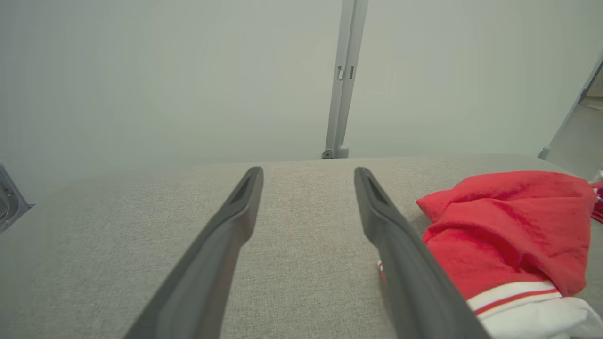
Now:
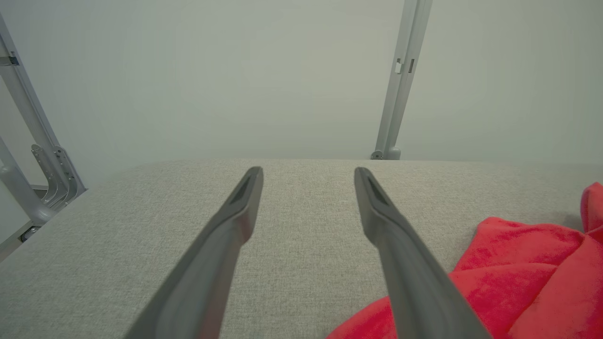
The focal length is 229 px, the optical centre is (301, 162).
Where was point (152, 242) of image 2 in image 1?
[105, 248]
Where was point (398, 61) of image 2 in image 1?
[339, 68]
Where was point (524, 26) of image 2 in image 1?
[443, 37]
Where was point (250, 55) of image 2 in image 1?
[199, 63]
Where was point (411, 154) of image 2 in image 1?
[357, 151]
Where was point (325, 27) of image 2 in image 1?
[270, 38]
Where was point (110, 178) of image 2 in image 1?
[58, 192]
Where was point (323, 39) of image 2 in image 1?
[269, 49]
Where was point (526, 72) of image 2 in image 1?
[448, 76]
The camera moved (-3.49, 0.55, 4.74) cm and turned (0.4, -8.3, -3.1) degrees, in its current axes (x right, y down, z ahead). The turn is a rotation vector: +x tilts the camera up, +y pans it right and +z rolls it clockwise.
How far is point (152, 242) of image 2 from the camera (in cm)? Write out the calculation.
Same point in image 1: (105, 248)
Lens distortion: too large to triangulate
Depth ≈ 23.0 cm
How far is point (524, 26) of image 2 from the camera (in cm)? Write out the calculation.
Same point in image 1: (443, 37)
Lens distortion: too large to triangulate
Depth ≈ 54.5 cm
